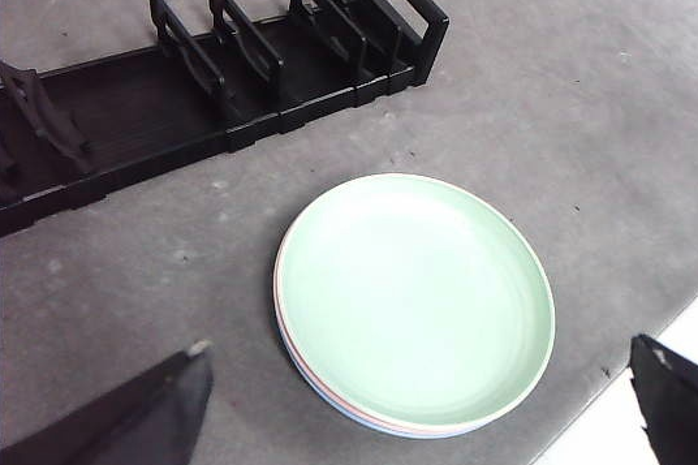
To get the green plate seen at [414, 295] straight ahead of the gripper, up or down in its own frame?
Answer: down
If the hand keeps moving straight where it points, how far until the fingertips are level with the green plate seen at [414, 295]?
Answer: 29.4 cm
